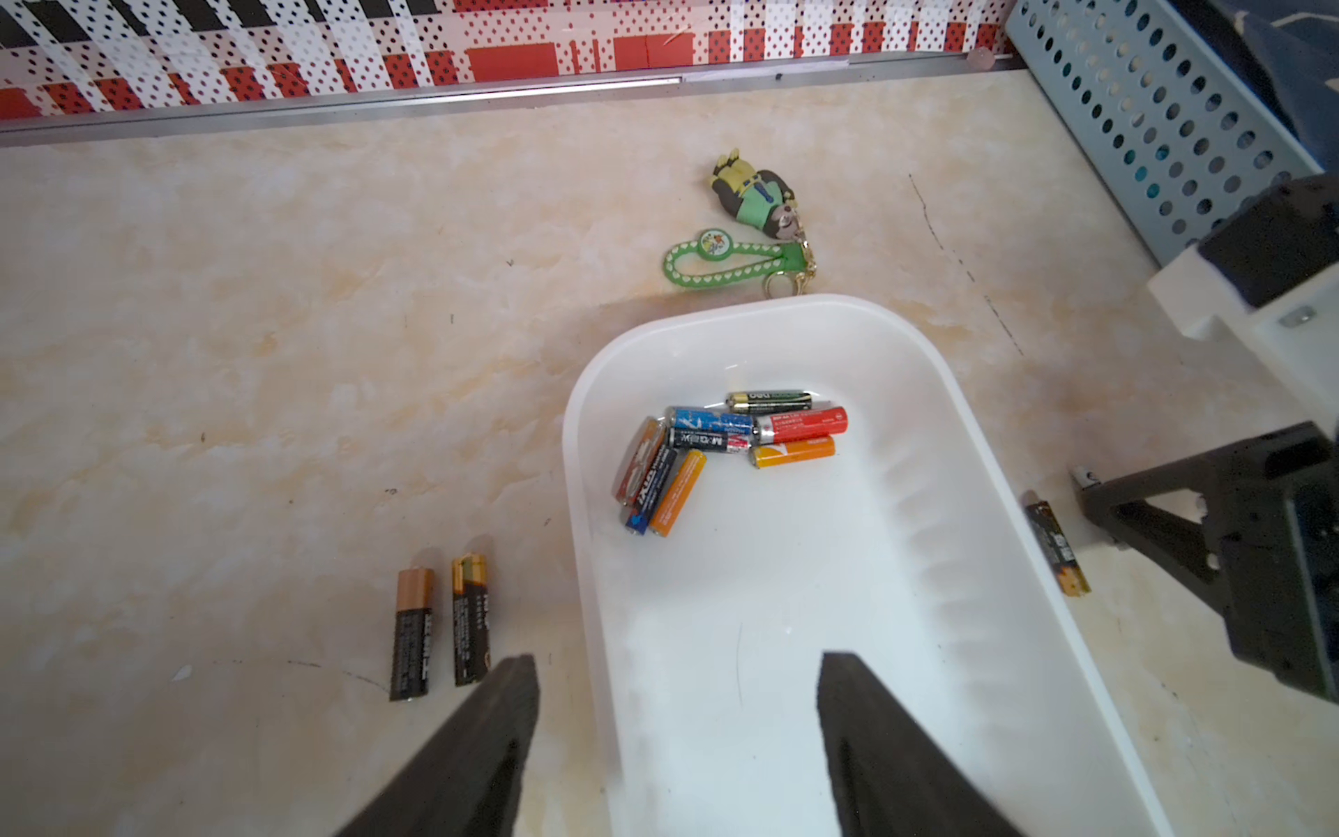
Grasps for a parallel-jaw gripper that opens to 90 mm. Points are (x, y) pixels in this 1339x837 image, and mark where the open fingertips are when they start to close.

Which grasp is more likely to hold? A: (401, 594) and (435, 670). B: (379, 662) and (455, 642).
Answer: B

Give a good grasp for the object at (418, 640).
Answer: [[375, 639], [460, 624]]

